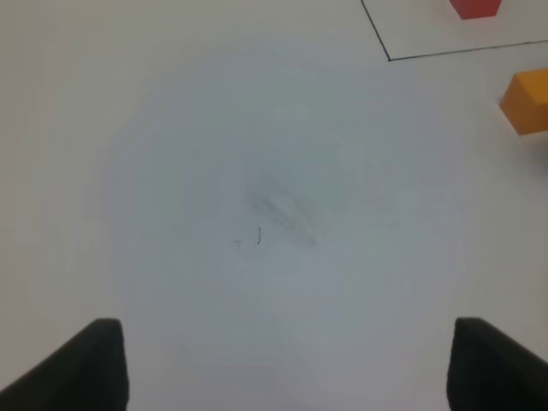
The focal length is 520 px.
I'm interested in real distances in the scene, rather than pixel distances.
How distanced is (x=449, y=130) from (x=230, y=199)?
0.209 metres

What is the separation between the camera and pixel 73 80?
0.501 m

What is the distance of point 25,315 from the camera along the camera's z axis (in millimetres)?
369

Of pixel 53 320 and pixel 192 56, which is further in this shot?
pixel 192 56

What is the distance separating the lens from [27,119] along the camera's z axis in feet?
1.549

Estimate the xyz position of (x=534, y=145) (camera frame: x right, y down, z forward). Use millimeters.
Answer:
(227, -56, 465)

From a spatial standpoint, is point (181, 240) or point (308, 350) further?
point (181, 240)

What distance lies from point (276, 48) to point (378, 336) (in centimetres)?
31.3

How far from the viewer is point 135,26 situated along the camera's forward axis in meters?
0.549

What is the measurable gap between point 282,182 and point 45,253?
0.630ft

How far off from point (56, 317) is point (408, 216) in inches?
10.82

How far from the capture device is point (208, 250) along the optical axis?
1.313ft

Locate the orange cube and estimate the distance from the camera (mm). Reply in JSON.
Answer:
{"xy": [526, 101], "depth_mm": 447}

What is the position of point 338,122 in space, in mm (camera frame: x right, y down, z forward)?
(55, -80, 478)

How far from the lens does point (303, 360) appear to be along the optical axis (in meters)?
0.354

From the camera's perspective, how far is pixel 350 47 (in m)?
0.536

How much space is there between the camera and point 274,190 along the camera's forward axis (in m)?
0.433

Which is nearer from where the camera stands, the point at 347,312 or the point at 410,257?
the point at 347,312
